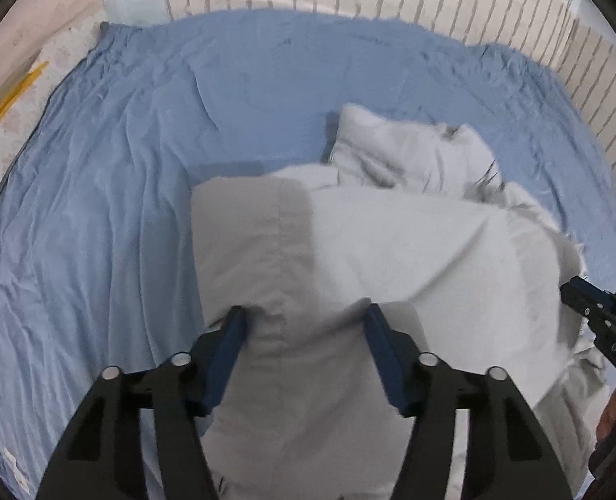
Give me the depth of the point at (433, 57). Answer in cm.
around 49.8 cm

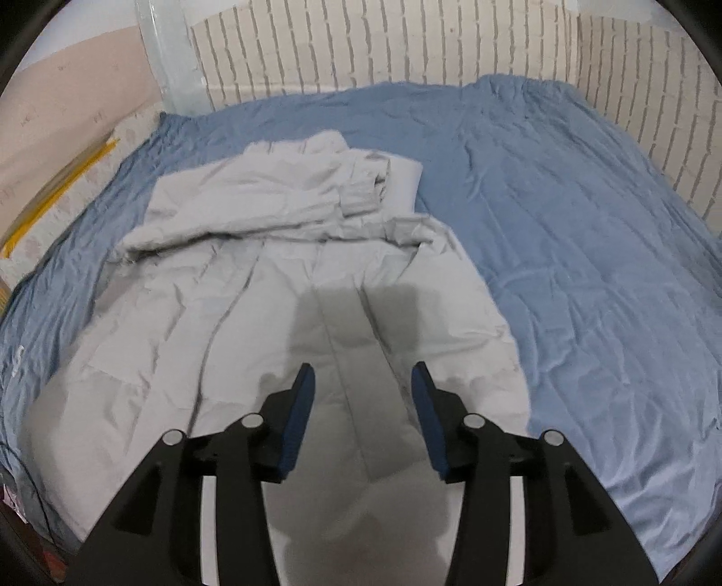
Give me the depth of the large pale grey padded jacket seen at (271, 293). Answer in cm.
around 21.9 cm

